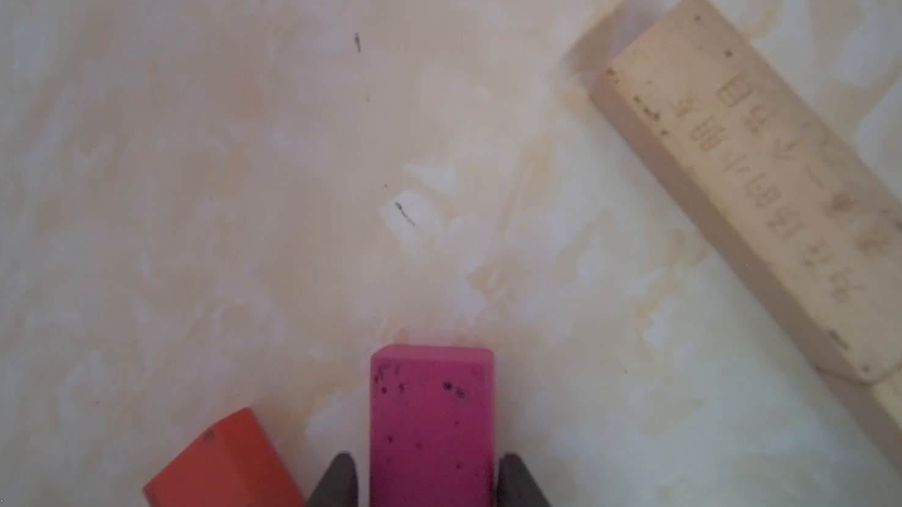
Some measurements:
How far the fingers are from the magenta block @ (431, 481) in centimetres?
0.7 cm.
